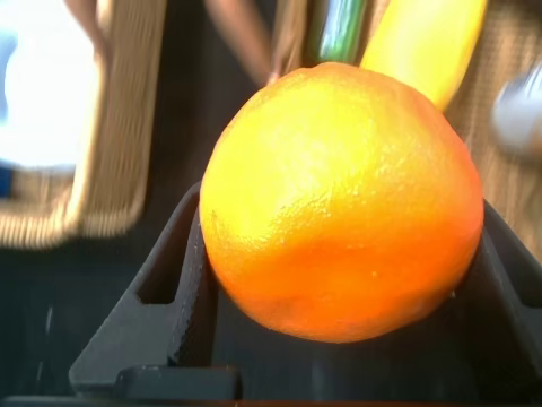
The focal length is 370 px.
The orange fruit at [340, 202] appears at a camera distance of 7.2cm.
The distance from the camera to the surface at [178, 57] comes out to 25.7cm.
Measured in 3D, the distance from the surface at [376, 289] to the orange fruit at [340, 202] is 2.3cm.
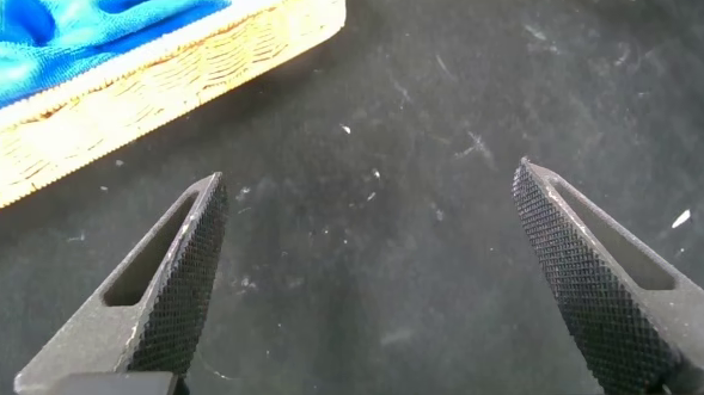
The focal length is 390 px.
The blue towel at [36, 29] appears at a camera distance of 16.1cm.
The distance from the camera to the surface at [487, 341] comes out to 24.1cm.
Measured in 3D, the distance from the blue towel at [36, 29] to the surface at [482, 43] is 28.7cm.
